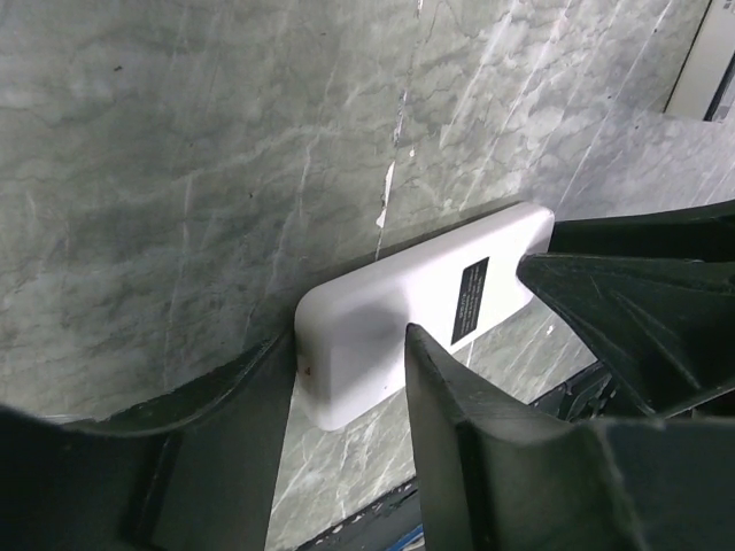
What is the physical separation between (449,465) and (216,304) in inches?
3.41

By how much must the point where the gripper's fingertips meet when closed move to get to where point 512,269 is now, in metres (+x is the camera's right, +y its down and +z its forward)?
(0.070, -0.022, 0.046)

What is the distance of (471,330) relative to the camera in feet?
0.627

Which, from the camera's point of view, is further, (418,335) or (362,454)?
(362,454)

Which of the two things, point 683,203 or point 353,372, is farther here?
point 683,203

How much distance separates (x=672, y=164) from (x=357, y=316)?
296 mm

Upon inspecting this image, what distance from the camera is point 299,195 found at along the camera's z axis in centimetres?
13.0

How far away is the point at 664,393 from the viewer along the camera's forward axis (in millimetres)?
174

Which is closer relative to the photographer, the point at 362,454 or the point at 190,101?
the point at 190,101

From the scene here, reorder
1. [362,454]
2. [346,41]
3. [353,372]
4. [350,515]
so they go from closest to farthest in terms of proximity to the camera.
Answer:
1. [346,41]
2. [353,372]
3. [362,454]
4. [350,515]

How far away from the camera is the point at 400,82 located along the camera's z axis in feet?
0.442

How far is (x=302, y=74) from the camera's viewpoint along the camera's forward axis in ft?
0.376

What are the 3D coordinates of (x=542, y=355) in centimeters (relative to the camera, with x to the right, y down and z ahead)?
(12.5, 5.4, 31.7)

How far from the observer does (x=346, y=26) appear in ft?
0.382

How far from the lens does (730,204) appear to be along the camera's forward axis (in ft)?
0.576

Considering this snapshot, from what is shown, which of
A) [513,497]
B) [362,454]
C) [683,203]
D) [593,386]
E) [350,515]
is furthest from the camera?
[593,386]

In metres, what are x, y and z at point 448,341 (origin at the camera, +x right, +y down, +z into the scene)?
(0.033, 0.026, 0.182)

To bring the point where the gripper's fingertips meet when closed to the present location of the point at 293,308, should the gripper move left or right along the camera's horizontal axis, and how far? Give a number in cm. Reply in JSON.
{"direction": "left", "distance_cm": 1.8}

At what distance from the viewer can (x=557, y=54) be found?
0.582ft

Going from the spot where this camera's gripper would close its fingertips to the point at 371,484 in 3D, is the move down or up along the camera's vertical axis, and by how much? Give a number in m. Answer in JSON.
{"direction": "down", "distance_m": 0.093}

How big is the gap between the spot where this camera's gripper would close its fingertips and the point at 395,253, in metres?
0.037

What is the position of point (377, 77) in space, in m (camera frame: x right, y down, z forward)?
(0.003, -0.058, 0.129)

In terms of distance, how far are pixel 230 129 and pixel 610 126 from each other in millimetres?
207

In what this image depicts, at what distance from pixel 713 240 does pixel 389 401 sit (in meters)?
0.151

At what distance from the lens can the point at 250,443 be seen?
94 mm

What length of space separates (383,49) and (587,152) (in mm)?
149
